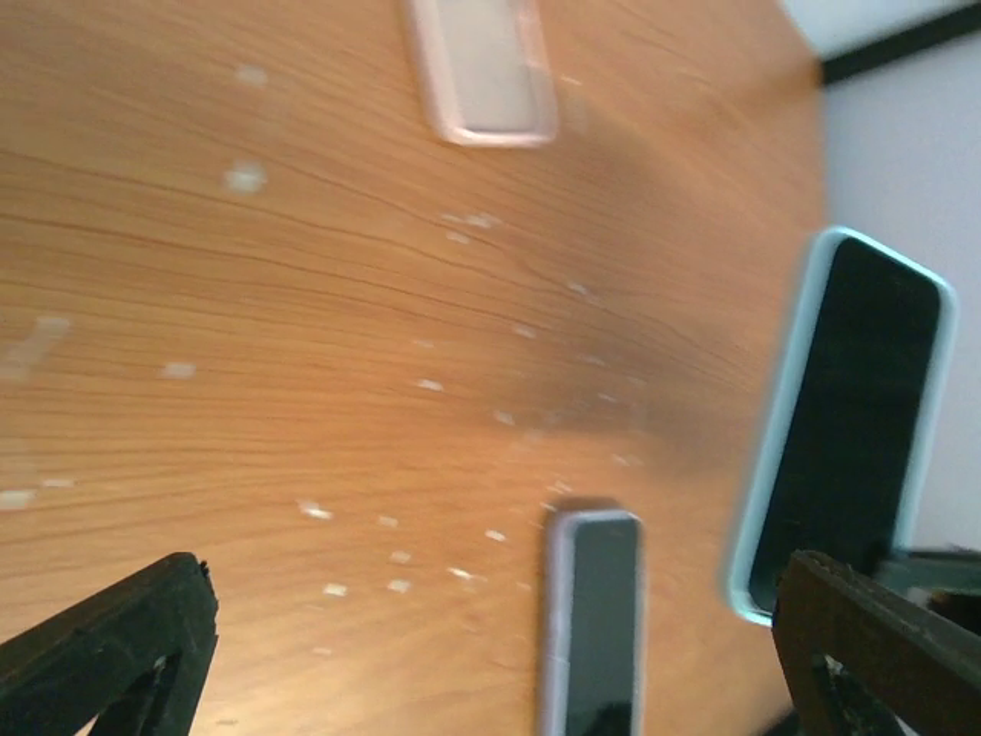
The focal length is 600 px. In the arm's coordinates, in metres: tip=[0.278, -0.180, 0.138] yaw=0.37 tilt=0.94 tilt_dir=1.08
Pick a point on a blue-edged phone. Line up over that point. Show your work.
Blue-edged phone: pixel (839, 468)
Spot straight below the gripper: (192, 517)
Error right in the image ≈ 0.188 m
Error up in the image ≈ 0.012 m
Image right, in the arm's axes = (cos(yaw), sin(yaw)) = (cos(0.37), sin(0.37)) = (0.932, 0.362)
Image up, in the arm's axes = (-sin(yaw), cos(yaw)) = (-0.362, 0.932)
Move = error right * image right + error up * image up = 0.188 * (0.932, 0.362) + 0.012 * (-0.362, 0.932) = (0.171, 0.079) m
Target = tip + move = (0.278, -0.180) + (0.171, 0.079) = (0.449, -0.101) m
Distance to move = sqrt(0.171^2 + 0.079^2) = 0.188 m
Lined up already (within 0.02 m)? 0.188 >= 0.02, so no
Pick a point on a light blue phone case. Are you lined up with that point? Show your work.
Light blue phone case: pixel (747, 528)
Spot straight below the gripper: (192, 517)
Error right in the image ≈ 0.151 m
Error up in the image ≈ -0.008 m
Image right, in the arm's axes = (cos(yaw), sin(yaw)) = (cos(0.37), sin(0.37)) = (0.932, 0.362)
Image up, in the arm's axes = (-sin(yaw), cos(yaw)) = (-0.362, 0.932)
Move = error right * image right + error up * image up = 0.151 * (0.932, 0.362) + (-0.008) * (-0.362, 0.932) = (0.144, 0.047) m
Target = tip + move = (0.278, -0.180) + (0.144, 0.047) = (0.422, -0.133) m
Distance to move = sqrt(0.144^2 + 0.047^2) = 0.151 m
Lined up (within 0.02 m)? 0.151 >= 0.02, so no
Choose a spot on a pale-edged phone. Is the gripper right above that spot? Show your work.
Pale-edged phone: pixel (590, 689)
Spot straight below the gripper: (192, 517)
Error right in the image ≈ 0.199 m
Error up in the image ≈ -0.105 m
Image right, in the arm's axes = (cos(yaw), sin(yaw)) = (cos(0.37), sin(0.37)) = (0.932, 0.362)
Image up, in the arm's axes = (-sin(yaw), cos(yaw)) = (-0.362, 0.932)
Move = error right * image right + error up * image up = 0.199 * (0.932, 0.362) + (-0.105) * (-0.362, 0.932) = (0.223, -0.026) m
Target = tip + move = (0.278, -0.180) + (0.223, -0.026) = (0.501, -0.206) m
Distance to move = sqrt(0.223^2 + (-0.026)^2) = 0.225 m
Lined up (within 0.02 m)? 0.225 >= 0.02, so no
